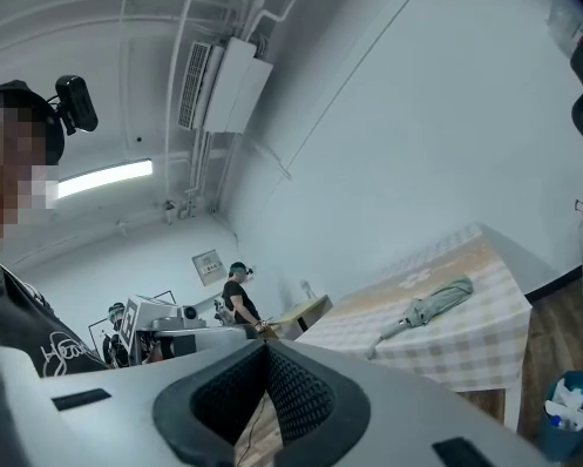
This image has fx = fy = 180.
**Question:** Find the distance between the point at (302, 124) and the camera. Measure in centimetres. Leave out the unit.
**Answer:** 168.6

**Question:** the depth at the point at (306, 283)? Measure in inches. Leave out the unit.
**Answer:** 87.7

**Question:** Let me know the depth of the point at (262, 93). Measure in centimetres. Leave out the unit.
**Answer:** 192.0

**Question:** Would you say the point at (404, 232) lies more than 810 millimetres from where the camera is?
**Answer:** Yes

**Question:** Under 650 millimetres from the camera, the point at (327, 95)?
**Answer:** No

